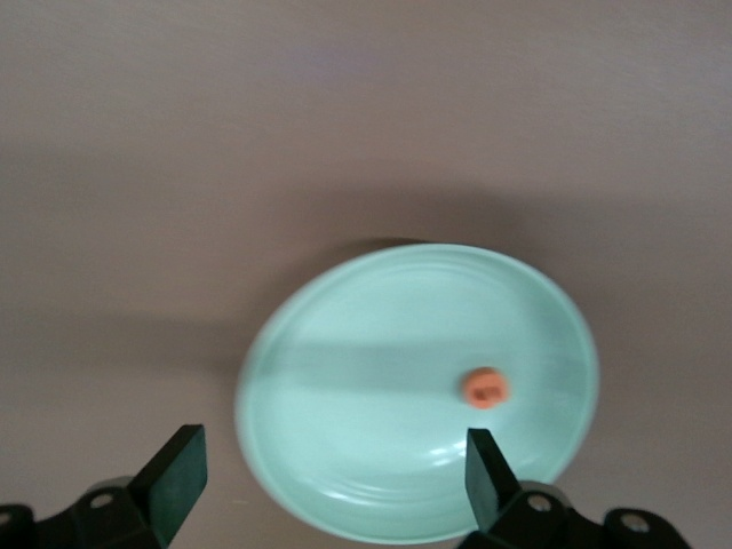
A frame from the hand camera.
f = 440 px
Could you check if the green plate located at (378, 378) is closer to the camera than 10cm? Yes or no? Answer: no
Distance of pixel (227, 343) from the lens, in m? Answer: Pixel (227, 343) sits about 0.251m away.
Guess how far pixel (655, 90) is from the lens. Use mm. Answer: Looks like 221mm.
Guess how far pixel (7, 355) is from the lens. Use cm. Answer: Roughly 24.4cm.
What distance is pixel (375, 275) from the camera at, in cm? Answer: Estimated at 23.4cm.
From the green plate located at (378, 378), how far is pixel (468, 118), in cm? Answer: Best guess: 15.1cm.
